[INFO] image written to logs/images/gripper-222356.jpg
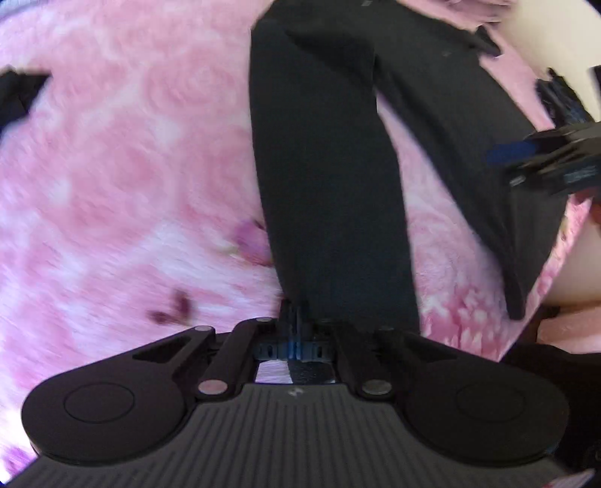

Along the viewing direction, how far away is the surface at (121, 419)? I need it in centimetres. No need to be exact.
5 centimetres
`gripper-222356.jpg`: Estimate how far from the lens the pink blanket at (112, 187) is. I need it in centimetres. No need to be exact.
17 centimetres
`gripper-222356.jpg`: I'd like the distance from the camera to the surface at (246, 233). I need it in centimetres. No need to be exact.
19 centimetres
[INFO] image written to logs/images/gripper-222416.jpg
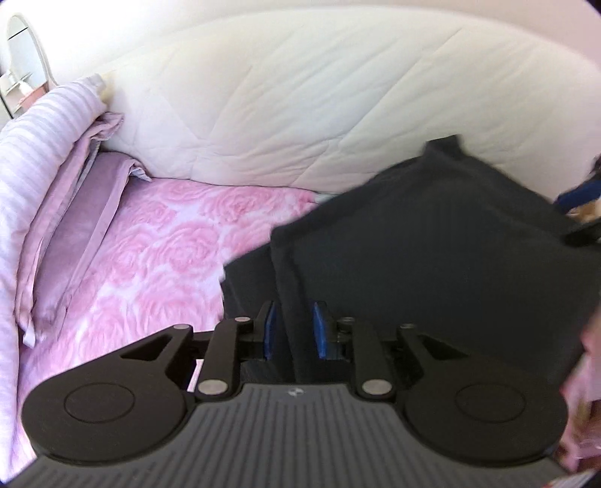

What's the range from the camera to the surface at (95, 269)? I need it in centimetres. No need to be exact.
43 centimetres
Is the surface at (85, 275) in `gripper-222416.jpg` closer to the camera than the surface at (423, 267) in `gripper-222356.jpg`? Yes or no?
No
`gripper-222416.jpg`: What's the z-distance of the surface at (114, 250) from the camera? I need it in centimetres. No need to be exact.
46 centimetres
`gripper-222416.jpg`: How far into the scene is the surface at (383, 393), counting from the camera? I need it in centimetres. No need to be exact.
6 centimetres
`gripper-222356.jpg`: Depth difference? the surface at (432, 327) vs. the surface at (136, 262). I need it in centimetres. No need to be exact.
4 centimetres
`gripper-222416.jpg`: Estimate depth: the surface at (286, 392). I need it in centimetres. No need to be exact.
6 centimetres
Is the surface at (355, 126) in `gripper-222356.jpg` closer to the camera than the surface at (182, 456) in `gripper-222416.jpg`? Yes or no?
No
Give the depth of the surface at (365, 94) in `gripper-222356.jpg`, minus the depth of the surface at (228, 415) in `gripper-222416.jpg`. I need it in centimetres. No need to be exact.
19 centimetres
